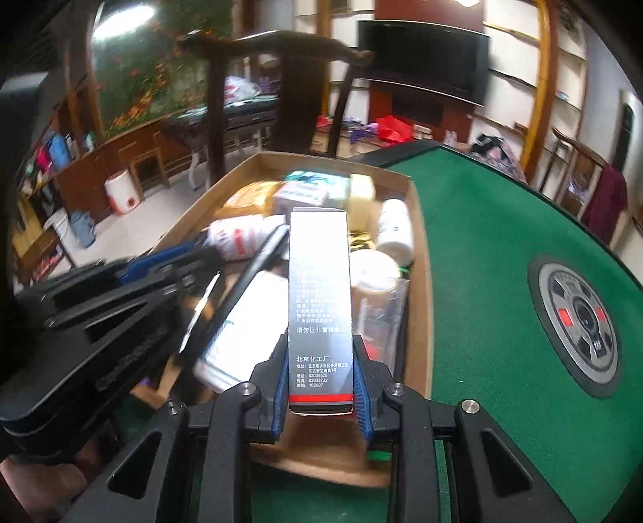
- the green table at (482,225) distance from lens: 288 mm.
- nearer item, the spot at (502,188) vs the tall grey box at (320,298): The tall grey box at (320,298).
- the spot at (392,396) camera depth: 74 mm.
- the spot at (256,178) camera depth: 307 mm.
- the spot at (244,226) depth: 185 mm.
